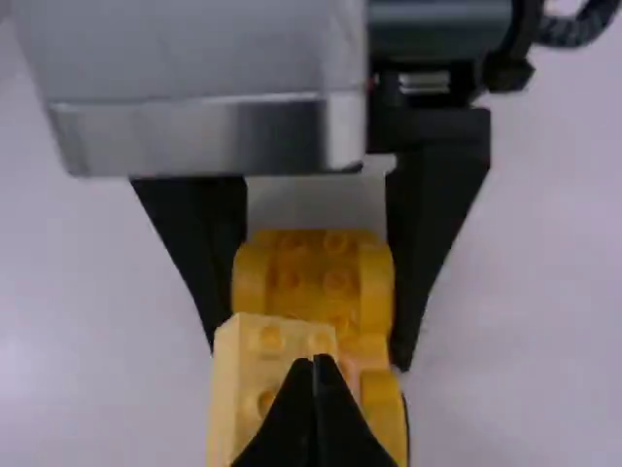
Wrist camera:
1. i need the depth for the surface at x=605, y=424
The camera is 13.2 centimeters from the surface at x=605, y=424.
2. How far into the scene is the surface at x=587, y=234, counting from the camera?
The camera is 17.0 centimeters from the surface at x=587, y=234.
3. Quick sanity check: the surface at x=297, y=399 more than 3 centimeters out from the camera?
yes
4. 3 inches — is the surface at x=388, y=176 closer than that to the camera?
no
